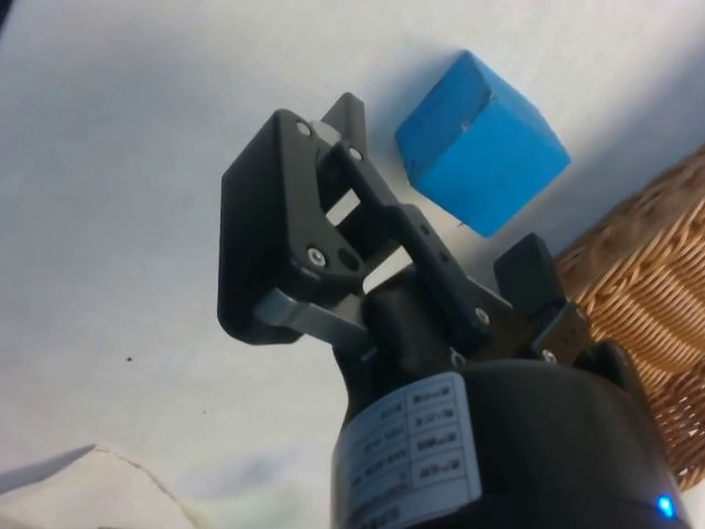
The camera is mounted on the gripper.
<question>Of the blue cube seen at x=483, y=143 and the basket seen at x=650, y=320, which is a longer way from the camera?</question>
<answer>The basket lies farther out.</answer>
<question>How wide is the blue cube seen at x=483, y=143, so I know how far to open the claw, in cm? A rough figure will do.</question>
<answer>About 7 cm, judging by the image.</answer>
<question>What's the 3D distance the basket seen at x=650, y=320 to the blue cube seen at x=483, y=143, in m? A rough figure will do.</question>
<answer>Just about 0.19 m.</answer>
